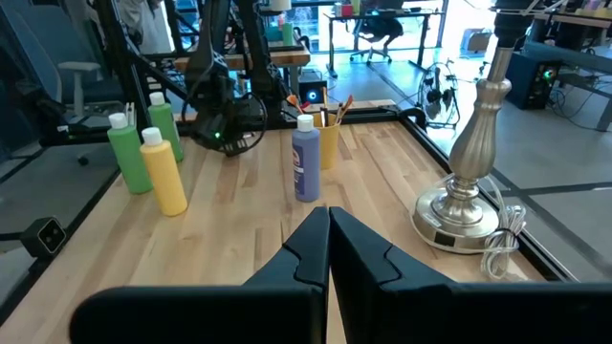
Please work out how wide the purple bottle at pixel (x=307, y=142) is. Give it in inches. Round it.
~2 in
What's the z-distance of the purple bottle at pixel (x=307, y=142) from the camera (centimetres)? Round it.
~53 cm
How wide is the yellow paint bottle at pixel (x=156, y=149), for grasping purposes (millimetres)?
~44 mm
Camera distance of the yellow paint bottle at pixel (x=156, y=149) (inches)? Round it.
~20 in
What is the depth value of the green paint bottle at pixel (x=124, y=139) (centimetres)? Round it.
~57 cm
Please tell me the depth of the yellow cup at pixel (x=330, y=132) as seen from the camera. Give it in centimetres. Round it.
~64 cm
